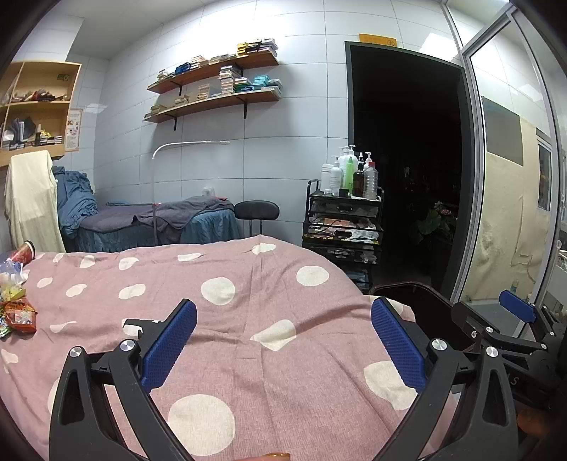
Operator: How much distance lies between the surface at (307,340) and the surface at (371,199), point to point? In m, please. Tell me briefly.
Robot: Roughly 0.8 m.
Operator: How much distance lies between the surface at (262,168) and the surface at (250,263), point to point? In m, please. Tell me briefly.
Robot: Roughly 1.1 m.
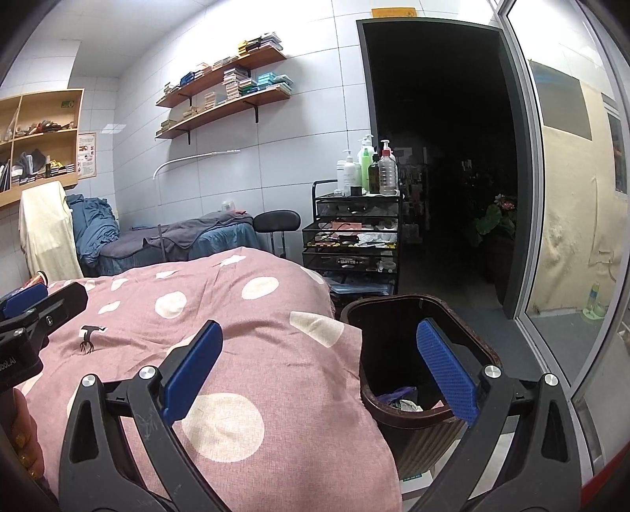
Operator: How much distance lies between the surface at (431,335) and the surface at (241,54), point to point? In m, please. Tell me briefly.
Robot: Roughly 1.7 m.
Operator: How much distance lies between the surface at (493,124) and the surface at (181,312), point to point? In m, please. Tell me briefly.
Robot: Roughly 2.9 m.
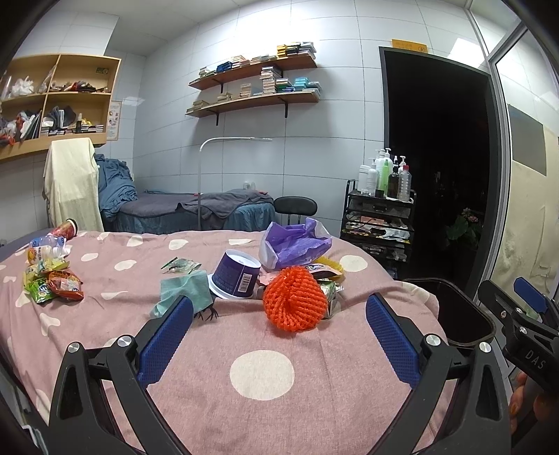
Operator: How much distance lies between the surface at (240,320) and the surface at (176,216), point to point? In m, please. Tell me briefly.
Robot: Roughly 1.1 m.
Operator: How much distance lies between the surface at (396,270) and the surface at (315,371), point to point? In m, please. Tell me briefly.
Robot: Roughly 0.9 m.
